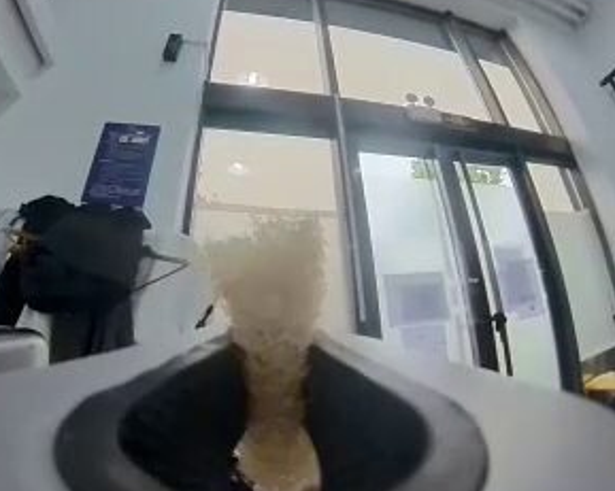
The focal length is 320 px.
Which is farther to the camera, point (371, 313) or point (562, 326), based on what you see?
point (562, 326)

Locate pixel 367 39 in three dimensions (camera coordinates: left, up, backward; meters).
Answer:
(-0.611, 1.948, -2.629)

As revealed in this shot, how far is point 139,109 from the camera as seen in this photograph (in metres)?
1.439

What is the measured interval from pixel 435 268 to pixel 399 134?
995 millimetres

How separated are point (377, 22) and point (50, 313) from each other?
140.17 inches

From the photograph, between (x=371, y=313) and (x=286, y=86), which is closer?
(x=371, y=313)

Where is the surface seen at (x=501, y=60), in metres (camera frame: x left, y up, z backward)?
(-2.464, 2.156, -3.204)

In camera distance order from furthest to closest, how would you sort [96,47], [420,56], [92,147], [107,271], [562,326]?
[420,56], [562,326], [96,47], [92,147], [107,271]

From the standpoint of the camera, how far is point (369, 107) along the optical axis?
2.177 m

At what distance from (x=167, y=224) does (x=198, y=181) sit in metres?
0.535

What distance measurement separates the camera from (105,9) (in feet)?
5.143

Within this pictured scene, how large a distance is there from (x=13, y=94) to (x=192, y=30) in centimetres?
119.1

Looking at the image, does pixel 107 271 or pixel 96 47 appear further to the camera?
pixel 96 47

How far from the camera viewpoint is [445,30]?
3.062m

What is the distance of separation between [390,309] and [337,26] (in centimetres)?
254.6

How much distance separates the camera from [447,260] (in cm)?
205.8

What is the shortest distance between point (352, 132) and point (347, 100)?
253 millimetres

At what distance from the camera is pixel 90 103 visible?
1.373m

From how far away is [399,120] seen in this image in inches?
86.92

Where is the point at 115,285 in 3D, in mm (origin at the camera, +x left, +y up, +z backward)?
(534, -133, -828)

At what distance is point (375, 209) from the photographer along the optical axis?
79.63 inches

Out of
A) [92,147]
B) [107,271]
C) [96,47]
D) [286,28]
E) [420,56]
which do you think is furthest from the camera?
[420,56]

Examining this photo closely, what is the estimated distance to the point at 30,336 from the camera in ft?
0.461
